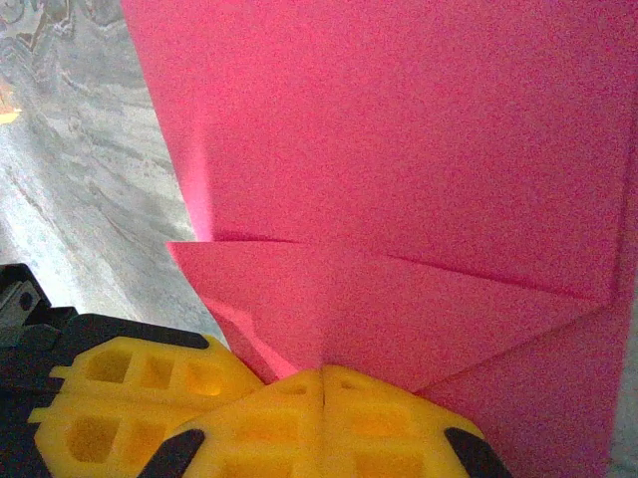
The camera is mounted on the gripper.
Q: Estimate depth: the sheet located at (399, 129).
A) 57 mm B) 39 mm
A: A
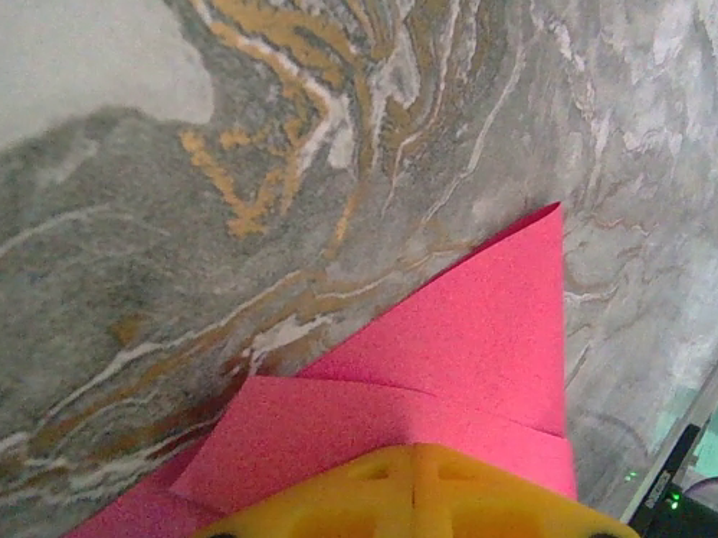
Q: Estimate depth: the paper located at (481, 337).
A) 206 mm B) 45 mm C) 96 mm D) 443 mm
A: C
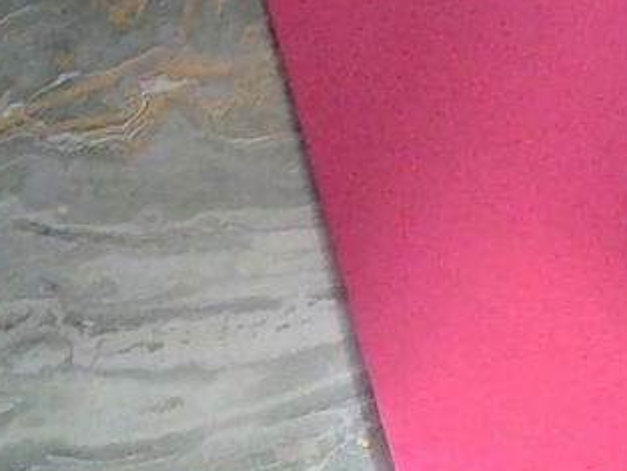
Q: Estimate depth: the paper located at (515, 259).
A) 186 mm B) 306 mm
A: A
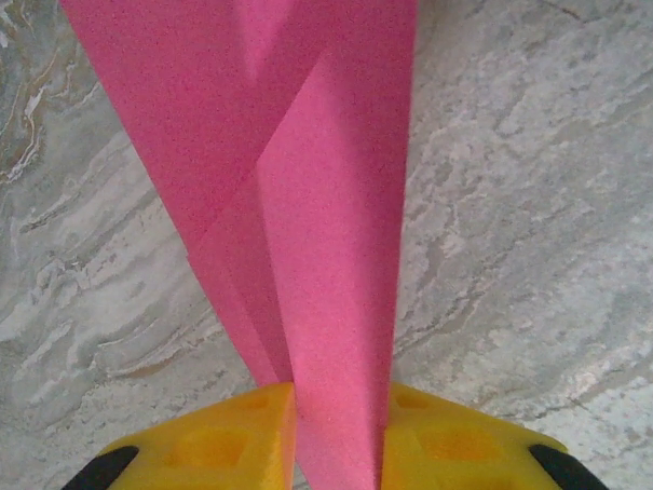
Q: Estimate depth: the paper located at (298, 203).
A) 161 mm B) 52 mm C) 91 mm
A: C
